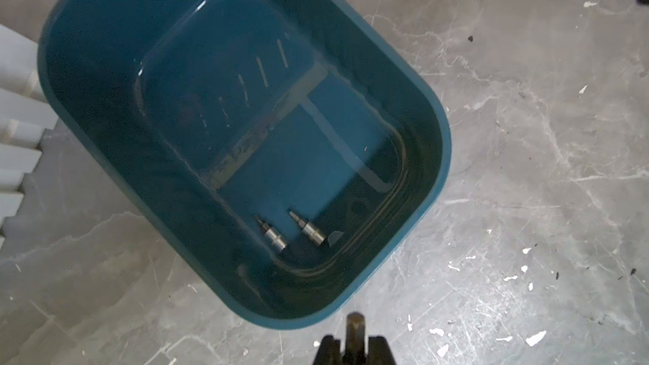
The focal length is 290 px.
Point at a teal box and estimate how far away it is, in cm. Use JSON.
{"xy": [99, 123], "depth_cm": 19.0}
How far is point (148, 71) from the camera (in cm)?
23.8
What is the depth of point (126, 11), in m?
0.206
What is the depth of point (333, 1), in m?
0.174
